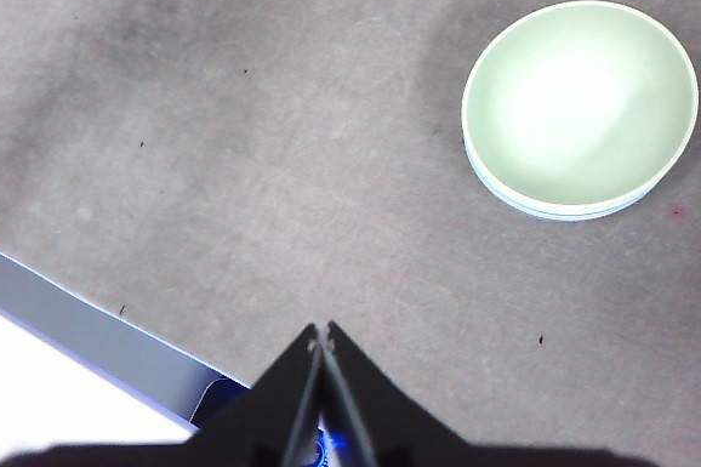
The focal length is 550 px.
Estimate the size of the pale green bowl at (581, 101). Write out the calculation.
Real size ≈ 13.5 cm
Edge pixels: (502, 33), (653, 185)
Size in the image = √((653 - 502)² + (185 - 33)²) = 214 px
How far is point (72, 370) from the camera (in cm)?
49.3
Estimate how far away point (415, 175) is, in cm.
44.7
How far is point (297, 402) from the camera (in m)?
0.092
